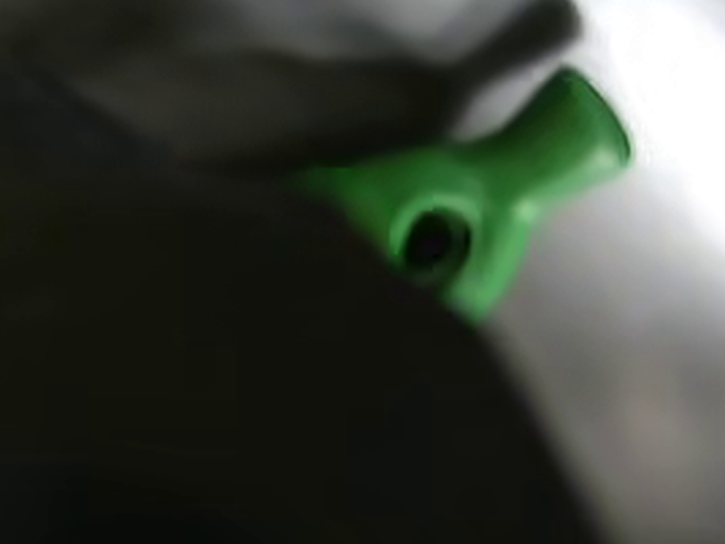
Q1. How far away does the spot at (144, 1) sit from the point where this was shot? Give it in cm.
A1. 12.0 cm.

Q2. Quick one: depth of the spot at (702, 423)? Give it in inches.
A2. 7.2 in.

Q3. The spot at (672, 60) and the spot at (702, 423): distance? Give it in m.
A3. 0.075 m.

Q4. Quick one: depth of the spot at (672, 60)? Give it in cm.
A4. 12.9 cm.

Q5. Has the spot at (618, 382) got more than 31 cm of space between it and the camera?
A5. No.

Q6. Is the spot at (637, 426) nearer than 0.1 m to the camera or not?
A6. No.

